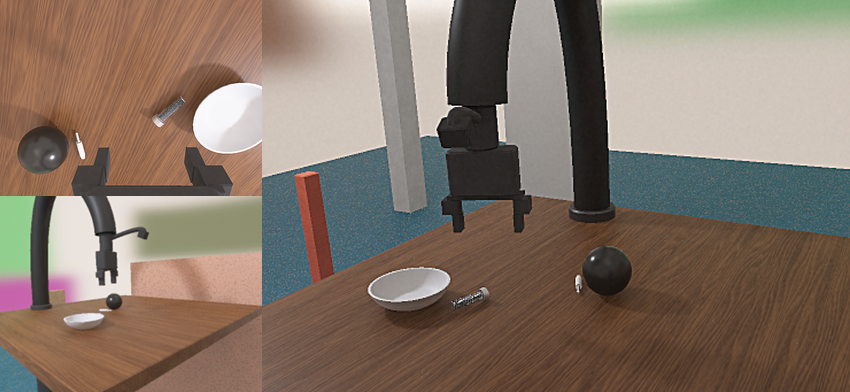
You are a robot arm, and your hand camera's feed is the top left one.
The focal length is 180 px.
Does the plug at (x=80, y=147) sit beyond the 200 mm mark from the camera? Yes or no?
yes
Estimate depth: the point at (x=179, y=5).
The point at (x=179, y=5) has a depth from the camera of 215 mm.
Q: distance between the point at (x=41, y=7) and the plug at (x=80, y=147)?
As the crow flies, the point at (x=41, y=7) to the plug at (x=80, y=147) is 203 mm.
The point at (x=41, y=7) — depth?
The estimated depth of the point at (x=41, y=7) from the camera is 221 mm.
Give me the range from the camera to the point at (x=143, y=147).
The z-distance from the camera to the point at (x=143, y=147) is 299 mm.
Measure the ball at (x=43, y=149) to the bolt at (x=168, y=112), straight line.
The segment joining the ball at (x=43, y=149) and the bolt at (x=168, y=112) has a length of 172 mm.
